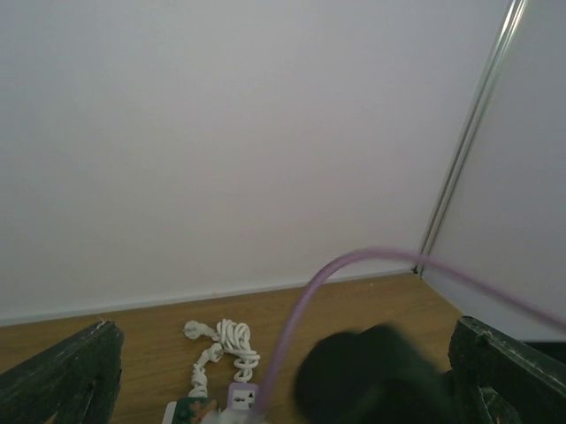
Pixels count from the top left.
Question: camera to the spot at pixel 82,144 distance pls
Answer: 56.7 cm.

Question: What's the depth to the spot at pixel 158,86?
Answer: 57.2 cm.

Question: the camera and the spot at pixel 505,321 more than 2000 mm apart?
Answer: Nope.

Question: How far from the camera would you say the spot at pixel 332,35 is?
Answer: 64.8 cm.

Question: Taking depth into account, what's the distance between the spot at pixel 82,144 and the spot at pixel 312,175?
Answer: 45.1 cm.

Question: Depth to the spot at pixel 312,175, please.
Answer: 78.0 cm.

